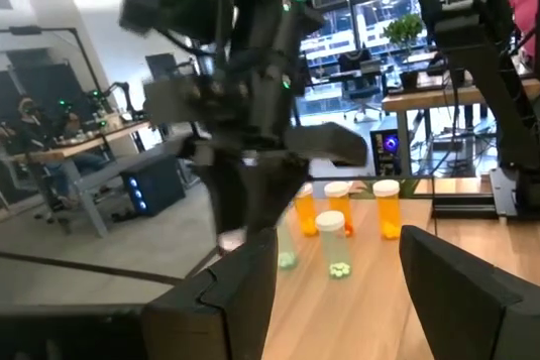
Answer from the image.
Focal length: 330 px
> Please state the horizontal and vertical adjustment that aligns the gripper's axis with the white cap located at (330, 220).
right by 9 millimeters / down by 75 millimeters
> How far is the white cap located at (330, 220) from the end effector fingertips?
186 millimeters
